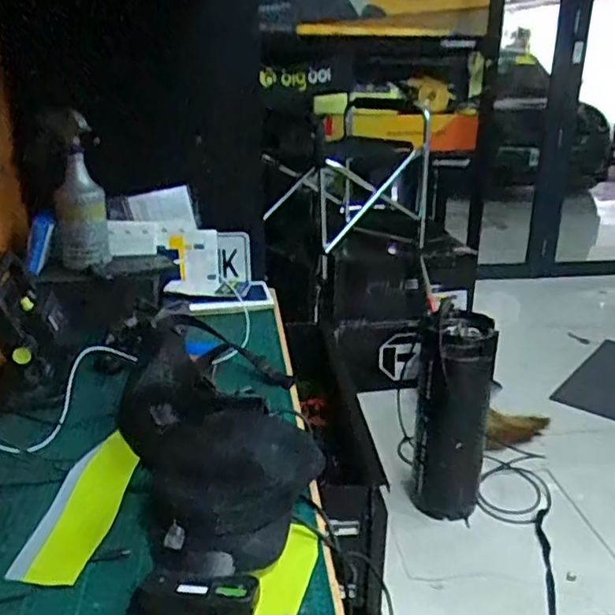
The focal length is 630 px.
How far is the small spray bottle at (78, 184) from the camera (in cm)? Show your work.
Edge pixels: (71, 111), (91, 268)
Real size ≈ 30.6 cm
Size in the image = √((91 - 71)² + (268 - 111)²) = 158 px
Distance = focal length × real size / size in the image = 630 × 30.6 / 158 = 122.0 cm
